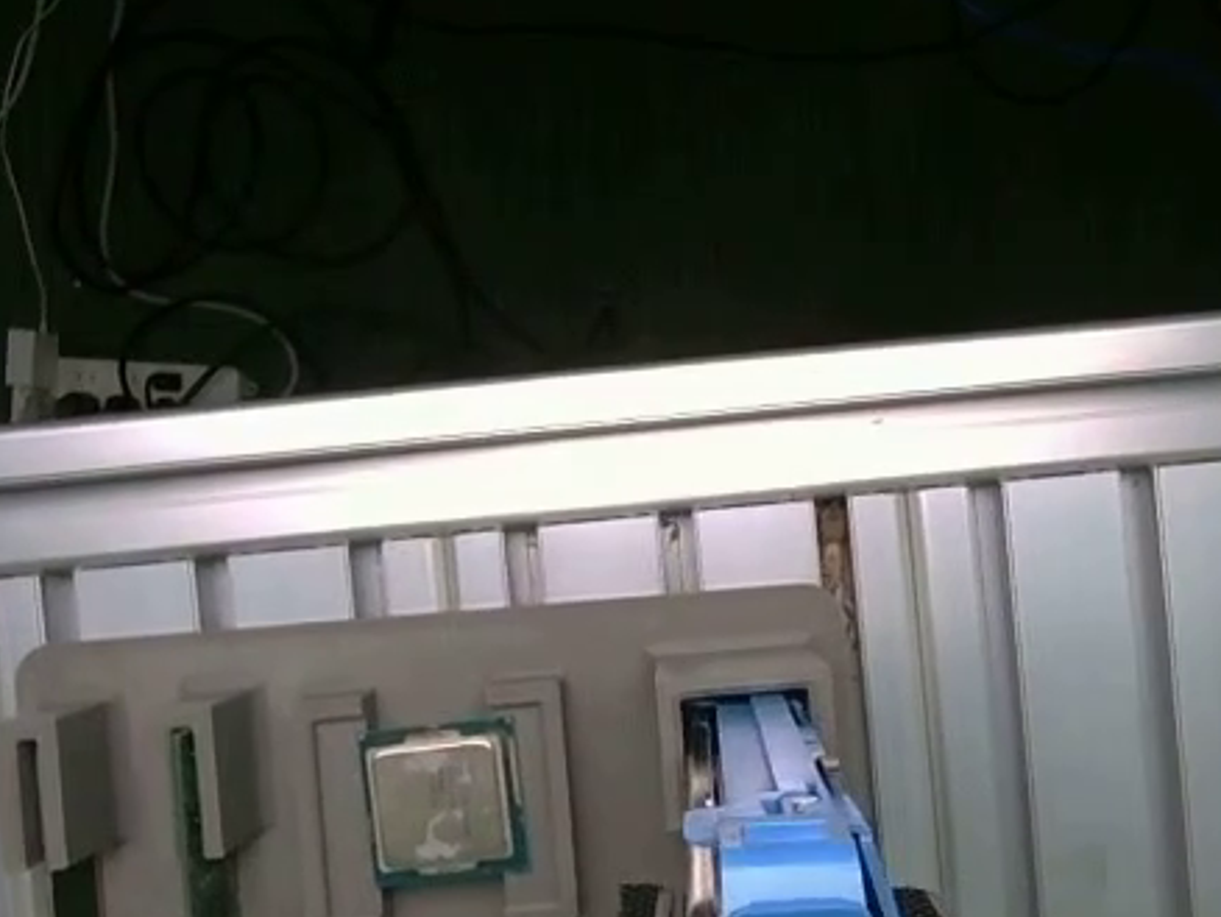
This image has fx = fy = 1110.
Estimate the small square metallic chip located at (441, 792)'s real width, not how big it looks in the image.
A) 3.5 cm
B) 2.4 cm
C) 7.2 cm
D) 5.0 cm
A) 3.5 cm
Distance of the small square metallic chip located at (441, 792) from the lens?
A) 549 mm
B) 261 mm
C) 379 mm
B) 261 mm
